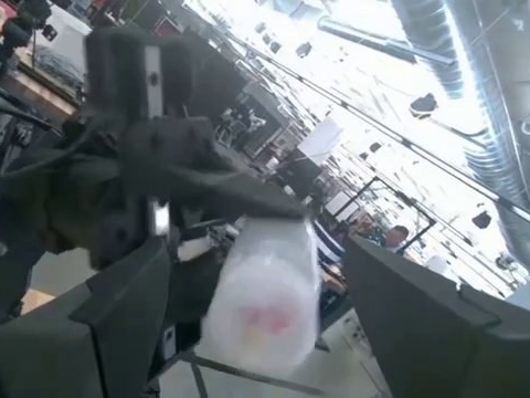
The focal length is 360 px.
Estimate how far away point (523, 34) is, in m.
2.125
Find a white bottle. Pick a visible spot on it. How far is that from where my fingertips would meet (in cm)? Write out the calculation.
Where the fingertips would meet: pixel (253, 260), depth ≈ 10.9 cm
White bottle: pixel (260, 322), depth ≈ 10.3 cm
Ahead = object depth - fingertip depth = 10.3 - 10.9 = -0.6 cm
Right of the fingertips ≈ 0.1 cm
Down from the fingertips ≈ 1.7 cm
Distance = √(ahead² + right² + down²) = √((-0.6)² + 0.1² + 1.7²) = 1.8 cm
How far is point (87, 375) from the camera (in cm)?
6.2
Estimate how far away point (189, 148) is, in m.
0.176
